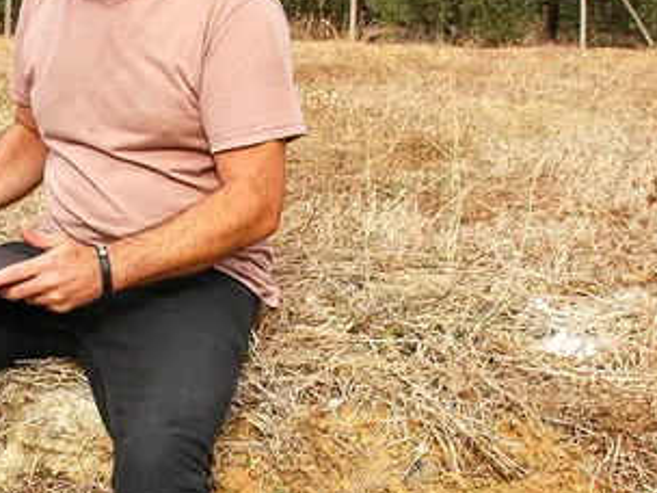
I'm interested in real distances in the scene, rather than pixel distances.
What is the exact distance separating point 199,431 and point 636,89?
26.9 ft

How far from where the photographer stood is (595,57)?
15.2m

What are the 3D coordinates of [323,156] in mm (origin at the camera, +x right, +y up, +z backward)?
(-33, 389, -5566)

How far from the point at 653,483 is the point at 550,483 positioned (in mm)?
212

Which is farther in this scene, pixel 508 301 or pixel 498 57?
pixel 498 57

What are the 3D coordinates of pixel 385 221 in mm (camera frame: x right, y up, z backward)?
(163, 73, -3876)

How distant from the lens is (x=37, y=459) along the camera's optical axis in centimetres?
265

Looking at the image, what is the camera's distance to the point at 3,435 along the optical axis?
270 centimetres

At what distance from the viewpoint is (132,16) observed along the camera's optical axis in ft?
8.13

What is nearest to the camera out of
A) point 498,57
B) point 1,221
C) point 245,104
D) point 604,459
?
point 245,104

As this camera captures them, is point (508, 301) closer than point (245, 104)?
No

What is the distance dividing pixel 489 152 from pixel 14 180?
10.9 feet

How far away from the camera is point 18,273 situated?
226cm

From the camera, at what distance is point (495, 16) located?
62.1 feet

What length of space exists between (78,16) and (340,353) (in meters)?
1.01

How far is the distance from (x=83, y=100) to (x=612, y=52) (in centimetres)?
1404

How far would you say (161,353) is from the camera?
2336mm

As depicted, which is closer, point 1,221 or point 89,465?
point 89,465

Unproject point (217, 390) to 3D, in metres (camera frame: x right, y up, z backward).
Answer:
(-0.21, -0.27, -2.31)

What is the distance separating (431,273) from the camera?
3.49m

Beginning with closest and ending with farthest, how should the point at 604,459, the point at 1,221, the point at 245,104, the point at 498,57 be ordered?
the point at 245,104 → the point at 604,459 → the point at 1,221 → the point at 498,57

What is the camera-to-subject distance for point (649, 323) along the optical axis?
328cm

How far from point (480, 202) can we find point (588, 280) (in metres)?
1.14
